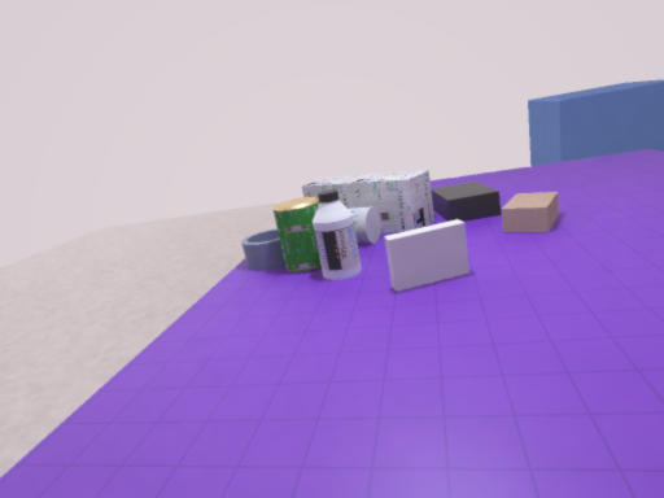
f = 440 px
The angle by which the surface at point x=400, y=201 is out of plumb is 0 degrees.
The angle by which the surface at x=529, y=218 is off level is 90 degrees.
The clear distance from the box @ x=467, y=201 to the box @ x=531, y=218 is 3.1cm.
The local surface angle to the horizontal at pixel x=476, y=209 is 90 degrees.
